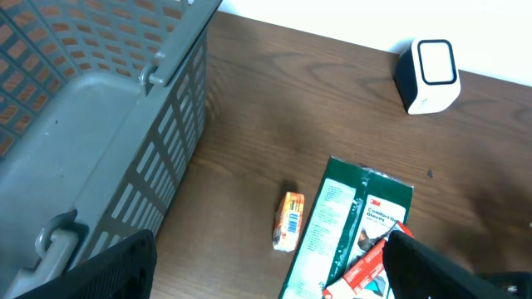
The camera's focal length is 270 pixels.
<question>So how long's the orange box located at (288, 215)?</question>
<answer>78 mm</answer>
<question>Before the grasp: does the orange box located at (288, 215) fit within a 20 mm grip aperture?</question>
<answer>no</answer>
